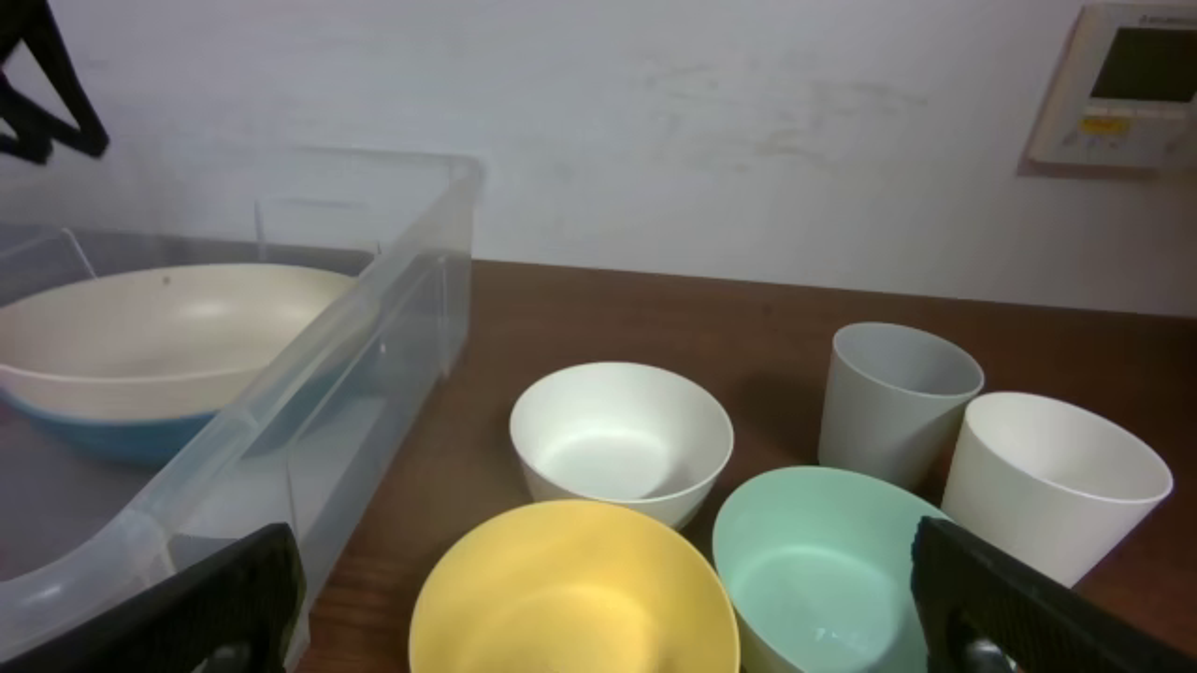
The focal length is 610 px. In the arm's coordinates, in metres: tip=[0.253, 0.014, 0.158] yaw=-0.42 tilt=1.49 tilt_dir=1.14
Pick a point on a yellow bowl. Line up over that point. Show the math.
Yellow bowl: at (571, 589)
Going straight down, the gripper lands: below the picture
Error right in the picture ≈ -0.002 m
Error up in the picture ≈ 0.121 m
Picture right, in the arm's axes = (cos(yaw), sin(yaw)) = (cos(-0.42), sin(-0.42)) = (0.913, -0.408)
Picture up, in the arm's axes = (-sin(yaw), cos(yaw)) = (0.408, 0.913)
Move = error right × picture right + error up × picture up = -0.002 × (0.913, -0.408) + 0.121 × (0.408, 0.913) = (0.048, 0.111) m
Target = tip + move = (0.253, 0.014) + (0.048, 0.111) = (0.301, 0.125) m
Length of the move = √(0.048² + 0.111²) = 0.121 m
Lined up to begin with (within 0.02 m)? 0.121 ≥ 0.02, so no
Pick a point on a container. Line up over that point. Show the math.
Container: at (350, 212)
Going straight down, the gripper lands: below the picture
Error right in the picture ≈ -0.183 m
Error up in the picture ≈ 0.382 m
Picture right, in the arm's axes = (cos(yaw), sin(yaw)) = (cos(-0.42), sin(-0.42)) = (0.913, -0.408)
Picture up, in the arm's axes = (-sin(yaw), cos(yaw)) = (0.408, 0.913)
Move = error right × picture right + error up × picture up = -0.183 × (0.913, -0.408) + 0.382 × (0.408, 0.913) = (-0.011, 0.423) m
Target = tip + move = (0.253, 0.014) + (-0.011, 0.423) = (0.242, 0.437) m
Length of the move = √((-0.011)² + 0.423²) = 0.423 m
Lined up to begin with (within 0.02 m)? 0.423 ≥ 0.02, so no
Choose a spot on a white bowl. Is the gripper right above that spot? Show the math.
White bowl: at (621, 430)
Going straight down, the gripper lands: below the picture
Error right in the picture ≈ 0.025 m
Error up in the picture ≈ 0.237 m
Picture right, in the arm's axes = (cos(yaw), sin(yaw)) = (cos(-0.42), sin(-0.42)) = (0.913, -0.408)
Picture up, in the arm's axes = (-sin(yaw), cos(yaw)) = (0.408, 0.913)
Move = error right × picture right + error up × picture up = 0.025 × (0.913, -0.408) + 0.237 × (0.408, 0.913) = (0.120, 0.206) m
Target = tip + move = (0.253, 0.014) + (0.120, 0.206) = (0.373, 0.220) m
Length of the move = √(0.120² + 0.206²) = 0.238 m
Lined up (within 0.02 m)? 0.238 ≥ 0.02, so no
